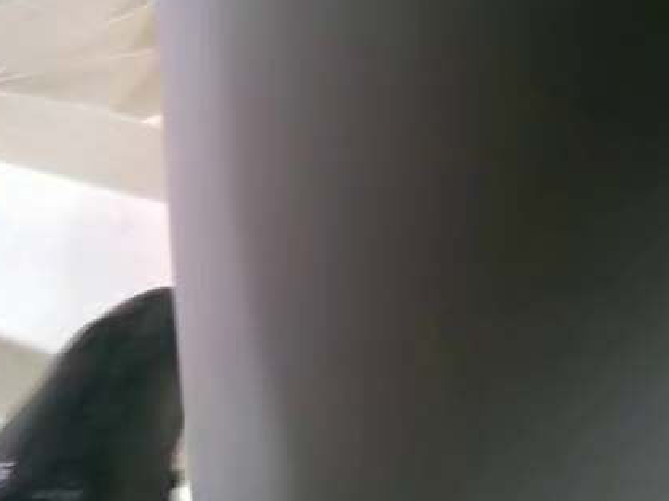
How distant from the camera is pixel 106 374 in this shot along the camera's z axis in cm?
6.8

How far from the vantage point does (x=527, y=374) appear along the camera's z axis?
0.06m

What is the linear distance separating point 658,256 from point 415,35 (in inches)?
1.01

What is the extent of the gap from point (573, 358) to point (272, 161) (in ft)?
0.10

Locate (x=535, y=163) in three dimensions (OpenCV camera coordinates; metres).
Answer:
(0.014, -0.006, 0.047)

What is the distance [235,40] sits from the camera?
41mm

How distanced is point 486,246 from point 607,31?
0.02 meters

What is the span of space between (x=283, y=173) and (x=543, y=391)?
30 mm

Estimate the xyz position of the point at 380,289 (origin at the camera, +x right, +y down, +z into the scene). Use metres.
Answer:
(0.004, 0.003, 0.052)

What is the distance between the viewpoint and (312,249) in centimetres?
4.9

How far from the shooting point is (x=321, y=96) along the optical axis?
44 millimetres

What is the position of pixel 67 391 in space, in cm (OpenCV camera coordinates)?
(-2.8, 1.5, 6.6)

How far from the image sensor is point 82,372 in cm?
6.8

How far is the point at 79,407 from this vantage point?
64 mm

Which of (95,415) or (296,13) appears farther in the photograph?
(95,415)

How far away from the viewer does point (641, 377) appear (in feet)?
0.18

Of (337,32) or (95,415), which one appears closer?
(337,32)

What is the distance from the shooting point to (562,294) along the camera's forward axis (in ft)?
0.17

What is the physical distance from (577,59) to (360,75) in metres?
0.01
